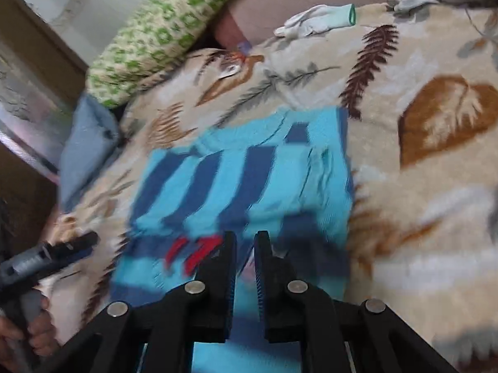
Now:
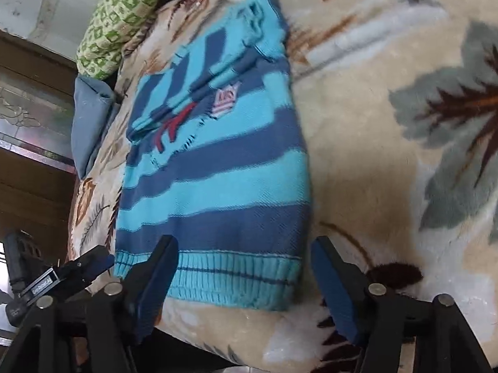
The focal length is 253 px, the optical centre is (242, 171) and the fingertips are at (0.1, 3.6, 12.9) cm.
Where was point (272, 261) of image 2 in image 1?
out of view
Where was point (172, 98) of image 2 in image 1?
[192, 216]
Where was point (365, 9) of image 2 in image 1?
[449, 220]
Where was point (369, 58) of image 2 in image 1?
[433, 293]
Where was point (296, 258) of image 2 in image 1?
out of view
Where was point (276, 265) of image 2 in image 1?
out of view
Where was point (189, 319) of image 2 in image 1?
out of view
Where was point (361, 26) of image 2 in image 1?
[441, 252]
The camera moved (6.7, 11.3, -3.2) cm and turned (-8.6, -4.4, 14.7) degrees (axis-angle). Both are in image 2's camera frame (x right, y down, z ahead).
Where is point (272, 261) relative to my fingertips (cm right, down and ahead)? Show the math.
Same point in image 1: out of view, so can't triangulate
Estimated depth: about 14.8 cm
Right of the camera: about 1.9 cm
Down from the camera: about 5.6 cm
Offset = (right, down, depth) - fingertips = (1.9, 5.6, 14.8) - (0.1, 3.6, 12.9) = (1.8, 2.0, 1.9) cm
Between the fingers? no
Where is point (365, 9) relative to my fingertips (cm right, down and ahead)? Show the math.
Same point in image 1: (449, 220)
Lens distortion: too large to triangulate
Estimated depth: about 17.0 cm
Right of the camera: about 10.9 cm
Down from the camera: about -14.3 cm
Offset = (right, down, depth) - fingertips = (10.9, -14.3, 17.0) - (0.1, 3.6, 12.9) = (10.8, -17.9, 4.1) cm
Between the fingers? no
